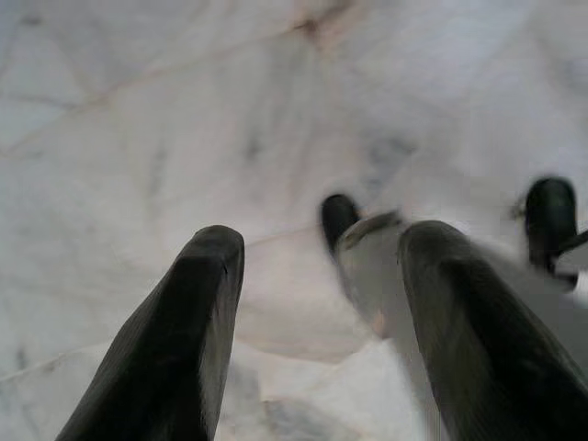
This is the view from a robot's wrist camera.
closer one? the spot at x=220, y=203 / the spot at x=223, y=230
Answer:
The spot at x=223, y=230 is in front.
I need the actual distance from the spot at x=220, y=203 to the spot at x=223, y=47, not the on-screen one.
Answer:
Around 25.6 centimeters, point to point.
depth of the spot at x=286, y=219
Answer:
I'd estimate 63.6 centimeters.
How far from the spot at x=188, y=186 is the spot at x=223, y=230?
Answer:
It comes to 57.3 centimeters.
Does the spot at x=188, y=186 fall at a range of less than 40 centimeters from the camera?
Answer:
no
